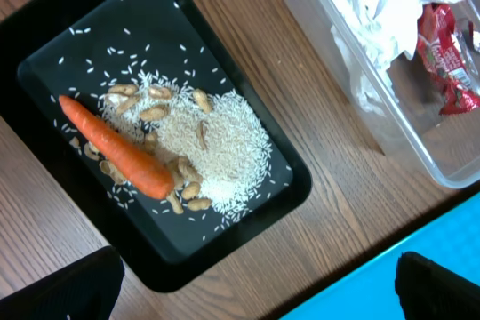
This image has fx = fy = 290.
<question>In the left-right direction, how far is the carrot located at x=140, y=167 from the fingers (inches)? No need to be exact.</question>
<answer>Left by 4 in.</answer>
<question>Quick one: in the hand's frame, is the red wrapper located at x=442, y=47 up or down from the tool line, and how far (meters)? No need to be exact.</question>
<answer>Up by 0.05 m.</answer>
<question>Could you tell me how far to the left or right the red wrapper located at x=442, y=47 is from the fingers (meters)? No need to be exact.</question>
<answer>Right by 0.16 m.</answer>
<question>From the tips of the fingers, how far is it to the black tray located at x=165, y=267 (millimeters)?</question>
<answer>244 mm.</answer>
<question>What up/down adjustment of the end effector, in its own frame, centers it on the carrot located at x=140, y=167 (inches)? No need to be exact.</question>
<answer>Down by 2 in.</answer>
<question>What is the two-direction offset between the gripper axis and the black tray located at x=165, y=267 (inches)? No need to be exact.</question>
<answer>Left by 4 in, then down by 6 in.</answer>
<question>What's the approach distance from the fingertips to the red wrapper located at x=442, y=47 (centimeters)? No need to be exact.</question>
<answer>20 cm.</answer>
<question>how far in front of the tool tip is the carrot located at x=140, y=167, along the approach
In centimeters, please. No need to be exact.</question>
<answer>16 cm.</answer>
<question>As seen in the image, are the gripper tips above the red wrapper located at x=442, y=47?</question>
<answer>No.</answer>
